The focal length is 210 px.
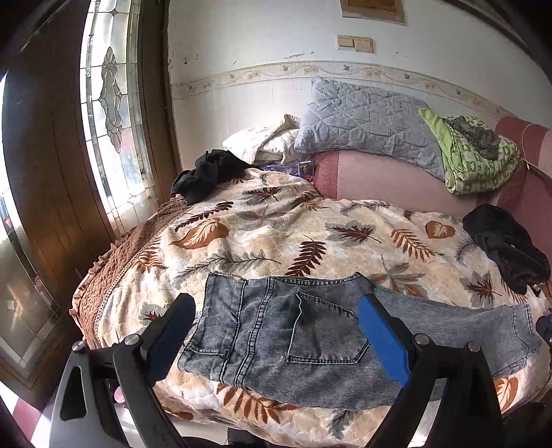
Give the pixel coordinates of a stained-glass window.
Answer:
(110, 114)

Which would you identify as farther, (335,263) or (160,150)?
(160,150)

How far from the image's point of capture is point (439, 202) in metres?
0.637

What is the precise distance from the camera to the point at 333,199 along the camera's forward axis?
0.787m

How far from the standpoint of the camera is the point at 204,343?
0.891ft

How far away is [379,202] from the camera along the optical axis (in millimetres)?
707

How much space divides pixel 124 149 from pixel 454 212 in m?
1.539

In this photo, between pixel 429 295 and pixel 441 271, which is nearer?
pixel 429 295

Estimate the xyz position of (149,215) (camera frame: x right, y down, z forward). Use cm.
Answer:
(-73.6, -12.7, 107.7)

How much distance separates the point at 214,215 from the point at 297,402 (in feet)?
1.853

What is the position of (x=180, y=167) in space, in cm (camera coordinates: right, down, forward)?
(-61.2, -45.2, 122.1)

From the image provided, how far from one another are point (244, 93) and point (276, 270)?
100.1cm

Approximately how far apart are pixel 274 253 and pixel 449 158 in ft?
2.294

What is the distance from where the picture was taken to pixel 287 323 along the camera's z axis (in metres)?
0.277

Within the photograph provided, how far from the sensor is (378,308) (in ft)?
0.321

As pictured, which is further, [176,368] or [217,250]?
[217,250]

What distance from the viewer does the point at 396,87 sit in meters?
0.691

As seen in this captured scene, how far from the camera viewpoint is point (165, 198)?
1166 mm
